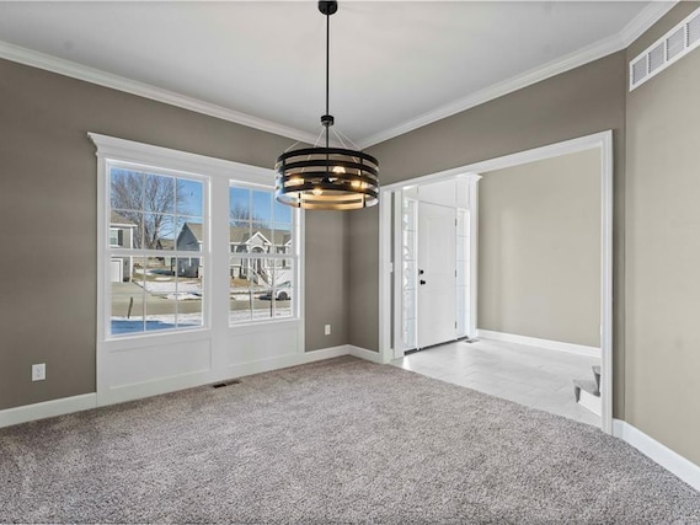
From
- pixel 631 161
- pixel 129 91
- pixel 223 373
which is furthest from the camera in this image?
pixel 223 373

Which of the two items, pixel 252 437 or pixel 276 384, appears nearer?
pixel 252 437

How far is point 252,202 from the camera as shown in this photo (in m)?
4.30

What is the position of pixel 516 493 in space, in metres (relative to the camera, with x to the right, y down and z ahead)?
(0.89, 1.24, 2.04)

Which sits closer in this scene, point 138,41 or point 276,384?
point 138,41

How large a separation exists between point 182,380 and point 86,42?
2.95 metres

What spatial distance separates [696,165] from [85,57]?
4249 mm

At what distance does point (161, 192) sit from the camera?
3.63 m

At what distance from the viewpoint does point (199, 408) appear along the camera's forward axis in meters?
3.18

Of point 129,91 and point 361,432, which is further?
point 129,91

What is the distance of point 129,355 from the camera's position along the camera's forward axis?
11.0ft

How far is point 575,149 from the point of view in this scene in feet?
9.88

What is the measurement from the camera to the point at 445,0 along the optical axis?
2.35 m

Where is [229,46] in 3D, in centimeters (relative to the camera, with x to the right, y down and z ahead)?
(-90, -161, 279)

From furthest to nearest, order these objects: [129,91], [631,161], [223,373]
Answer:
[223,373]
[129,91]
[631,161]

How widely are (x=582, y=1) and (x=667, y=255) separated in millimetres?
1660

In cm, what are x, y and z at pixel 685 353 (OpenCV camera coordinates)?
(196, 53, 224)

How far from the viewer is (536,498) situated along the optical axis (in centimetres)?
200

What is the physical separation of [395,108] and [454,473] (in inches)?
131

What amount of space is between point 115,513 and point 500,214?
19.8 feet

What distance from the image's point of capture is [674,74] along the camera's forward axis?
2313mm

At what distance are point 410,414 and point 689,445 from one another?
1715 millimetres

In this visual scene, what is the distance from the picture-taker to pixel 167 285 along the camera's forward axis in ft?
12.0
